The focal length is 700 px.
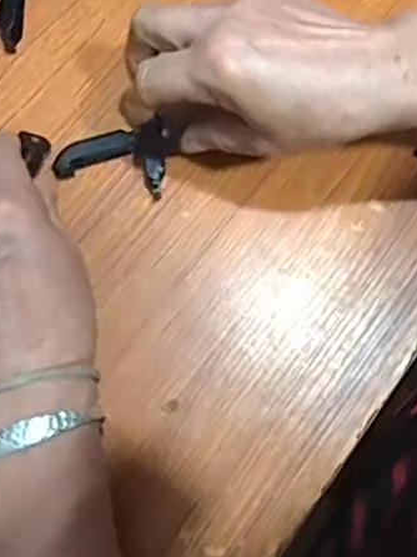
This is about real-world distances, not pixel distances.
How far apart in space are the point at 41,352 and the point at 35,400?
2.0cm

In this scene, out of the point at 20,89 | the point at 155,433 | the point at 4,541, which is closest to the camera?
the point at 4,541

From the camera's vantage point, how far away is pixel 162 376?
378 millimetres

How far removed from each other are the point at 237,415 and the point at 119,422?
0.061 meters

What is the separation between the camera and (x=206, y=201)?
39.7 cm

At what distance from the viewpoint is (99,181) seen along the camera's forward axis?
15.78 inches

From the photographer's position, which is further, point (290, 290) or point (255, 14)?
point (290, 290)

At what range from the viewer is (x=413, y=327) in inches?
15.09

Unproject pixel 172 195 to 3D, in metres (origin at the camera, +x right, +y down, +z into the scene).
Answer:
(-0.020, -0.048, 0.397)

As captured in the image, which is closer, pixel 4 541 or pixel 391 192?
pixel 4 541

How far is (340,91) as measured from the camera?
0.303 metres

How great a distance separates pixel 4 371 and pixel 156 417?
91 millimetres

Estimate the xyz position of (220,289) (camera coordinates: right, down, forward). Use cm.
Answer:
(0.7, 0.5, 38.8)

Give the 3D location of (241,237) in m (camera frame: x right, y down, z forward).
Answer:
(0.019, -0.023, 0.393)

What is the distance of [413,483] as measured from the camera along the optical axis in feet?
1.262

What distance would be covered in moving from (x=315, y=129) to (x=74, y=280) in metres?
0.131

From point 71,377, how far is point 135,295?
77mm

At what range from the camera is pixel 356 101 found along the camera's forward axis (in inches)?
11.98

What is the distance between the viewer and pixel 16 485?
30.1 cm

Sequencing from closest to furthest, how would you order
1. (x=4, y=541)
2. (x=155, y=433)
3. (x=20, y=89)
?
(x=4, y=541)
(x=155, y=433)
(x=20, y=89)

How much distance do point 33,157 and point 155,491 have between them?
0.623 ft

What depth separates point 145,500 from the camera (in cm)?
36.6
